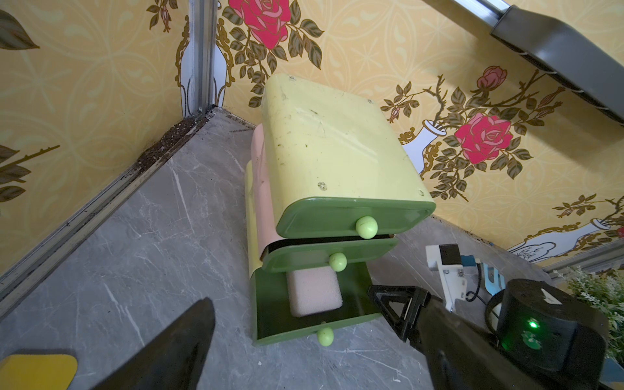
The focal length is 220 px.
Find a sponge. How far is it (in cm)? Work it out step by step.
Pixel: (314, 292)
Edge pixels: (288, 295), (339, 286)
Apparent size = √((339 - 288)² + (295 - 286)²) = 52 px
Physical size ≈ 7.3 cm
Depth = focal length × physical size / apparent size = 220 × 7.3 / 52 = 30.9 cm
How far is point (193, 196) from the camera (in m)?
0.392
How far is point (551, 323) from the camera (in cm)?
17.5
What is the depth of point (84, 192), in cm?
34.7
